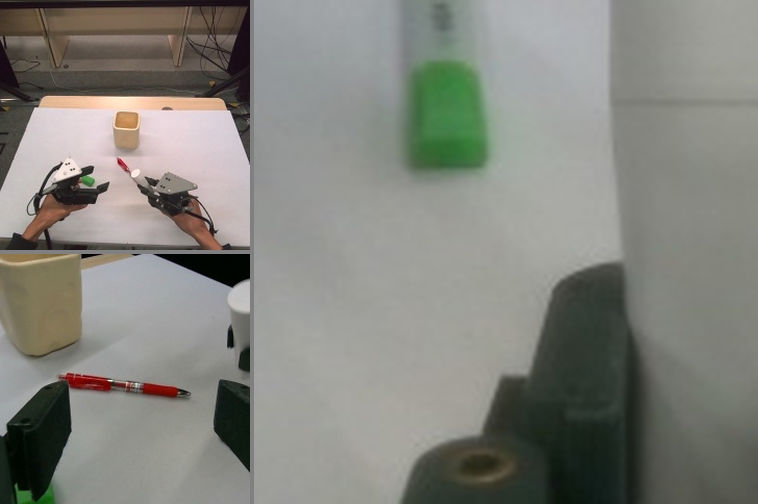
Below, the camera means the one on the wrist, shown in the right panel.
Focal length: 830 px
Give me the difference in range between the spot at (381, 318) and the white tube at (729, 292), the first being farther. Report lengths in millimeters. Reply in plain English.

From the viewpoint, the spot at (381, 318) is farther than the white tube at (729, 292) by approximately 150 mm.

Give me the difference in range between the spot at (389, 101) and the spot at (477, 502), the first being farther. Report lengths in millimeters. Reply in plain English.

From the viewpoint, the spot at (389, 101) is farther than the spot at (477, 502) by approximately 235 mm.

Give me the difference in range between the spot at (343, 47) and the spot at (645, 387), the first being farther. Report lengths in millimeters. Reply in plain English.

From the viewpoint, the spot at (343, 47) is farther than the spot at (645, 387) by approximately 237 mm.

Q: distance between the white tube at (729, 292) and the spot at (381, 318), in millimeters? Reply in plain English.

The white tube at (729, 292) and the spot at (381, 318) are 160 mm apart.

